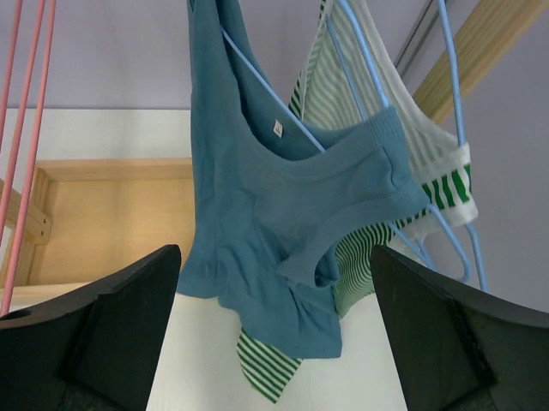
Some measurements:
Can you see if the cloth at (322, 100) is left of the fingertips?
[A] No [B] Yes
[A] No
Please tell me the depth of the cloth at (322, 100) as seen from the camera.
[A] 534 mm [B] 768 mm [C] 1104 mm [D] 372 mm
[D] 372 mm
